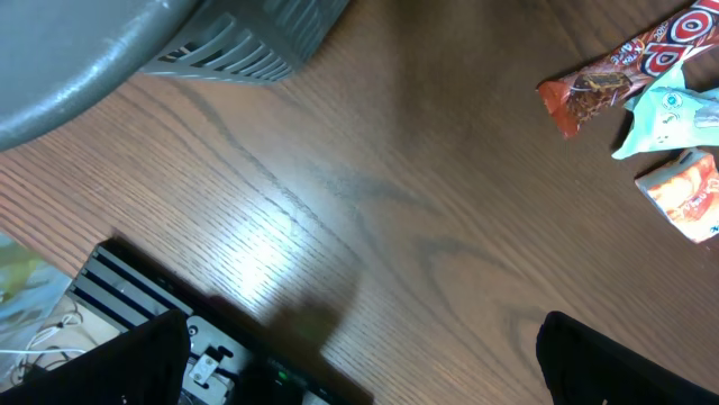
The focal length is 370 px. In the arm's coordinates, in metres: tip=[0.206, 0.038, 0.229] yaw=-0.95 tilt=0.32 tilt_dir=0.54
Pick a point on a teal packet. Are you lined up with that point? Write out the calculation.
Teal packet: pixel (675, 124)
Spot straight below the gripper: (354, 202)
Error right in the picture ≈ 0.250 m
Error up in the picture ≈ 0.072 m
Picture right, in the arm's axes = (cos(yaw), sin(yaw)) = (cos(-0.95), sin(-0.95)) = (0.582, -0.813)
Picture up, in the arm's axes = (-sin(yaw), cos(yaw)) = (0.813, 0.582)
Move = error right * picture right + error up * picture up = 0.250 * (0.582, -0.813) + 0.072 * (0.813, 0.582) = (0.204, -0.161) m
Goal = tip + move = (0.206, 0.038) + (0.204, -0.161) = (0.410, -0.123) m
Distance to move = sqrt(0.204^2 + (-0.161)^2) = 0.260 m
Lined up (within 0.02 m)? 0.260 >= 0.02, so no
